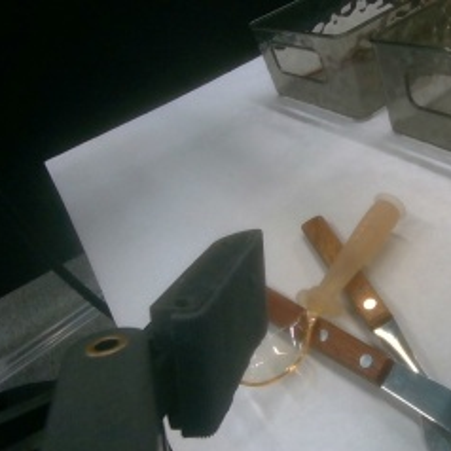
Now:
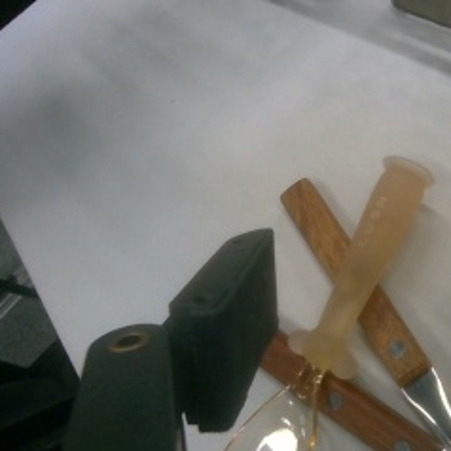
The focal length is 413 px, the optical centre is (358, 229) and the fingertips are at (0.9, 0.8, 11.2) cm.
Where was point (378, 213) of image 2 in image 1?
[365, 226]
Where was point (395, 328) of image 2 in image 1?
[370, 292]
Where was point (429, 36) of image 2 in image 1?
[414, 148]
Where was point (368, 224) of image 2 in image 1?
[359, 229]
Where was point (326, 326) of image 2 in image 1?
[322, 286]
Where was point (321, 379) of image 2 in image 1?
[314, 321]
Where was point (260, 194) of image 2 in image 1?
[286, 228]
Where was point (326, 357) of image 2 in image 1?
[319, 306]
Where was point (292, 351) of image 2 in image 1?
[294, 303]
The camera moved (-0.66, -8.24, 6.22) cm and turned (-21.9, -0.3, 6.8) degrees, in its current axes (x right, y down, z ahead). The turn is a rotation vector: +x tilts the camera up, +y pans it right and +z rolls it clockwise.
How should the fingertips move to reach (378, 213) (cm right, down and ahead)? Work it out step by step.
Same point in image 1: (365, 226)
Lens distortion: small
Corrected for the turn = (365, 226) rotated by (21.9, 0.3, -6.8) degrees = (357, 59)
Disparity in y = 59 - 213 = -154 px
Pixels from centre = 59 - 229 = -170 px
Depth = (focal length * move down - pixels from centre * move ahead) / disparity = (413 * (-8.24) - (-170) * 6.22) / (-154) = (-3403.12 - (-1057.4)) / (-154) = -2345.72 / (-154) = 15.2 cm
Right of the camera = (x - centre x) * depth / focal length = (378 - 358) * 15.2 / 413 = 0.7 cm
Down from the camera = (y - centre y) * depth / focal length = (213 - 229) * 15.2 / 413 = -0.6 cm
Offset = (right, down, depth) - fingertips = (0.7, -0.6, 15.2) - (0.9, 0.8, 11.2) = (-0.2, -1.4, 4.0) cm
If I closed now, would that point be between the fingertips? no
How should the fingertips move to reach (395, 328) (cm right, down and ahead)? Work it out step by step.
Same point in image 1: (370, 292)
Lens distortion: small
Corrected for the turn = (370, 292) rotated by (21.9, 0.3, -6.8) degrees = (370, 130)
Disparity in y = 130 - 328 = -198 px
Pixels from centre = 130 - 229 = -99 px
Depth = (focal length * move down - pixels from centre * move ahead) / disparity = (413 * (-8.24) - (-99) * 6.22) / (-198) = (-3403.12 - (-615.78)) / (-198) = -2787.34 / (-198) = 14.1 cm
Right of the camera = (x - centre x) * depth / focal length = (395 - 358) * 14.1 / 413 = 1.3 cm
Down from the camera = (y - centre y) * depth / focal length = (328 - 229) * 14.1 / 413 = 3.4 cm
Offset = (right, down, depth) - fingertips = (1.3, 3.4, 14.1) - (0.9, 0.8, 11.2) = (0.4, 2.6, 2.9) cm
If I closed now, would that point be between the fingertips? no
